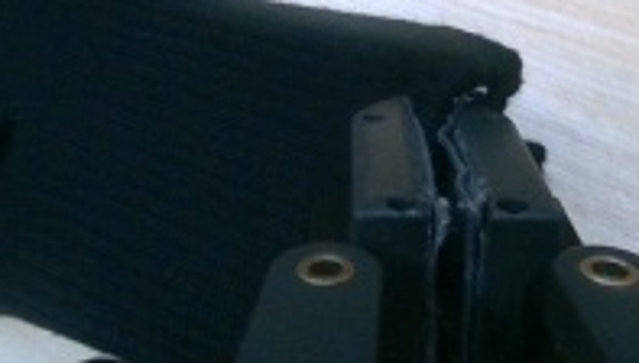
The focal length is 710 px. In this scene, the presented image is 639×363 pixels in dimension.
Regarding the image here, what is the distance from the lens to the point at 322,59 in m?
0.179

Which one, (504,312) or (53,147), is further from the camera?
(53,147)

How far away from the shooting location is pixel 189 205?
0.584ft

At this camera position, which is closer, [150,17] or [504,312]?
[504,312]

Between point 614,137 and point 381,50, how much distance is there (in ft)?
0.214

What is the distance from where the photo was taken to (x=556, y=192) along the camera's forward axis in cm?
17.8

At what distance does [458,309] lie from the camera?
83 millimetres

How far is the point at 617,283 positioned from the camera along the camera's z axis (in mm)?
70

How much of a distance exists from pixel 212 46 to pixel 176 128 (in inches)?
0.99

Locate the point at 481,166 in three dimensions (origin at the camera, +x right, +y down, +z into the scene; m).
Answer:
(0.020, -0.002, 0.086)

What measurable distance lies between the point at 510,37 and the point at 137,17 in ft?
0.357

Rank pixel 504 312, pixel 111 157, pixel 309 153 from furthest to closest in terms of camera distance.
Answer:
pixel 111 157, pixel 309 153, pixel 504 312

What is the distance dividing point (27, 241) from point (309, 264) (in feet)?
0.467

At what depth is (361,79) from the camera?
0.172 m

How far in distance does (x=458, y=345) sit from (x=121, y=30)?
158 millimetres

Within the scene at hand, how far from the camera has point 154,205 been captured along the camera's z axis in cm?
18.2

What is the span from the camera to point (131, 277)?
178 mm

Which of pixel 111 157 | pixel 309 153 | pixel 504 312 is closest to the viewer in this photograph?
pixel 504 312

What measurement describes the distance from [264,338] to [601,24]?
0.534 ft

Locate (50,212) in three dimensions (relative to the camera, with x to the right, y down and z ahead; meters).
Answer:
(-0.072, 0.008, 0.195)

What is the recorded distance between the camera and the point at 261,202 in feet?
0.559

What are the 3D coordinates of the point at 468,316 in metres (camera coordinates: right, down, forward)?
(0.017, 0.015, 0.082)
